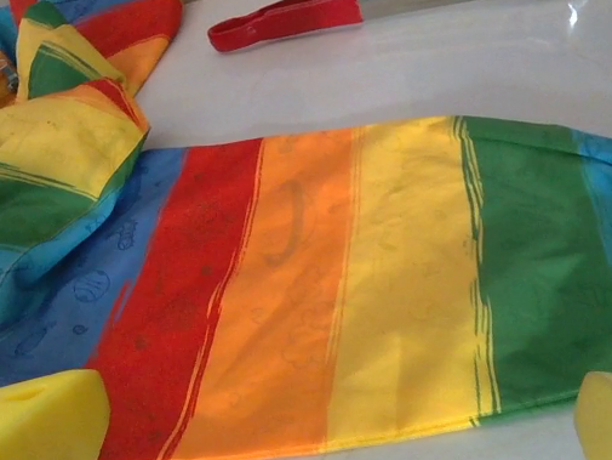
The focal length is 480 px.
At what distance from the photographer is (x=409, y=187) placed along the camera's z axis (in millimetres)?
238

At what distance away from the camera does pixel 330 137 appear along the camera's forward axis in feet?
0.919

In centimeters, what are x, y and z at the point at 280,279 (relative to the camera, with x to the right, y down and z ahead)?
(-1.2, 2.3, 22.3)

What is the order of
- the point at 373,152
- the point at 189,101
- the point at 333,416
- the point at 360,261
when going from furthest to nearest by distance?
1. the point at 189,101
2. the point at 373,152
3. the point at 360,261
4. the point at 333,416

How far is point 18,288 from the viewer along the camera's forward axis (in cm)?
24.5

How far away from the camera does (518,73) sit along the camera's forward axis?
273mm

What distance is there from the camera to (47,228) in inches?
10.64

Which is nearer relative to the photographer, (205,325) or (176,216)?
(205,325)

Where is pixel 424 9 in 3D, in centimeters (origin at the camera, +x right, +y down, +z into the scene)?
(8.9, -16.5, 34.8)

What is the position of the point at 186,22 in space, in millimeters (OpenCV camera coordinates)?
(-113, -195, 453)

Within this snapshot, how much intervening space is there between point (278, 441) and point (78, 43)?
0.317 metres

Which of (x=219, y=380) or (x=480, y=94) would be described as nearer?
(x=219, y=380)

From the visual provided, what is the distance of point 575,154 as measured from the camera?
0.215 meters

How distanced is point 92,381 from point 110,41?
0.412 meters

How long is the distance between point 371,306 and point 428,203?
0.200 ft

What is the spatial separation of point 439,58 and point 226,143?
0.488 feet

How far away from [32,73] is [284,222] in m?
0.231

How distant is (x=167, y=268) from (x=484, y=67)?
0.720 feet

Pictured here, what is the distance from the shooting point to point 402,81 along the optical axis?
29.9cm

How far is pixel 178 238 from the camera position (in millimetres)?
259

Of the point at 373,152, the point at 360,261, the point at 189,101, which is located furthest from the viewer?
the point at 189,101

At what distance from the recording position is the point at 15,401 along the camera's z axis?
0.266 feet

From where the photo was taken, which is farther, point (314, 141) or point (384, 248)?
point (314, 141)
